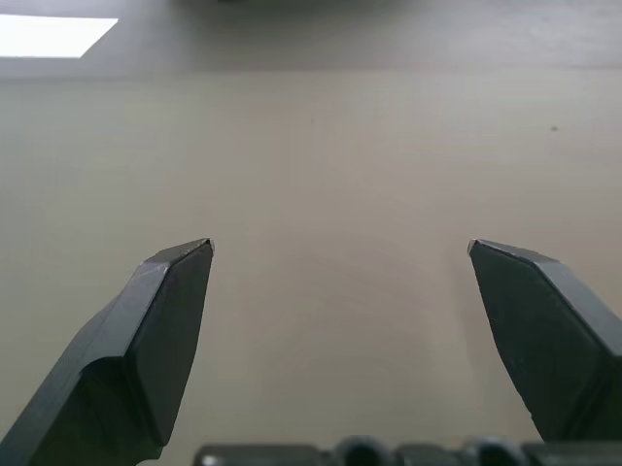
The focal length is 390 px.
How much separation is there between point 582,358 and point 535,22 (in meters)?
0.343

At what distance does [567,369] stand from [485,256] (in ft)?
0.115

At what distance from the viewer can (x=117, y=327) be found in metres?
0.063

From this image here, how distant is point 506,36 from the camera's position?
29.3cm

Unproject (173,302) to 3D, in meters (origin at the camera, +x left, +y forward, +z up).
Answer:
(0.027, 0.075, -0.013)

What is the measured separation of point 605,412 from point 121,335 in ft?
0.260

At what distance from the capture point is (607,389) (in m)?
0.060

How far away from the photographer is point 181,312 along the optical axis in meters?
0.080

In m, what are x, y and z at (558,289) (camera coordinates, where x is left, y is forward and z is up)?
(-0.046, 0.071, -0.010)

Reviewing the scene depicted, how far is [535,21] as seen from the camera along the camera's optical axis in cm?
31.1

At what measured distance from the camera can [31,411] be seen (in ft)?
0.181

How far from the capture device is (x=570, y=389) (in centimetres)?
6.6

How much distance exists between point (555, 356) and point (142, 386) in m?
0.073

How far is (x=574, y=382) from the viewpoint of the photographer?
65 millimetres

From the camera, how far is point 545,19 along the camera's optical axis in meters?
0.314

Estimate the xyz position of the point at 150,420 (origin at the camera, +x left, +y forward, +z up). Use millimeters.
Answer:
(27, 65, -32)
